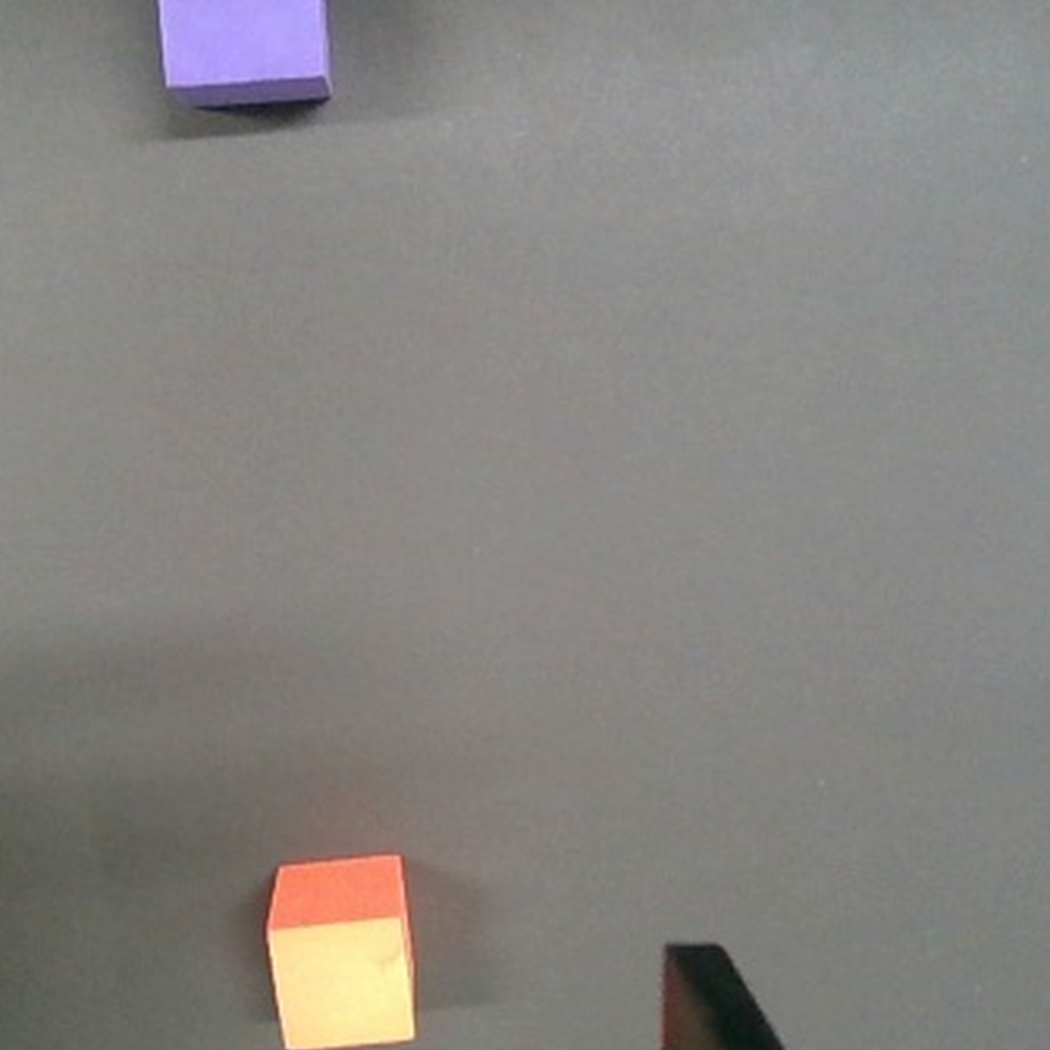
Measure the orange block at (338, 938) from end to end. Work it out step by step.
True size ~ 8.1 cm
Opposite edges: (331, 863), (350, 1044)
Apparent size = sqrt((350 - 331)**2 + (1044 - 863)**2) = 182 px
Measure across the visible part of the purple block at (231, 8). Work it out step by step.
True size ~ 6.1 cm
Opposite edges: (162, 15), (325, 1)
Apparent size = sqrt((325 - 162)**2 + (15 - 1)**2) = 164 px
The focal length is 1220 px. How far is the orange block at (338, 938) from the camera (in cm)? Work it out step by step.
Distance = focal length * true size / apparent size = 1220 * 8.1 / 182 = 54.3 cm
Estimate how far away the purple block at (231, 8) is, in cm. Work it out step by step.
Distance = focal length * true size / apparent size = 1220 * 6.1 / 164 = 45.4 cm
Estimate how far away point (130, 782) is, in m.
0.580
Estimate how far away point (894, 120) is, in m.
0.508
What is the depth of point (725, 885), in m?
0.586
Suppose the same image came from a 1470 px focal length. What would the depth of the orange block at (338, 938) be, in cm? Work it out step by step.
Distance = focal length * true size / apparent size = 1470 * 8.1 / 182 = 65.4 cm
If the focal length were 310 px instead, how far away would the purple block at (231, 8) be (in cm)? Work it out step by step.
Distance = focal length * true size / apparent size = 310 * 6.1 / 164 = 11.5 cm
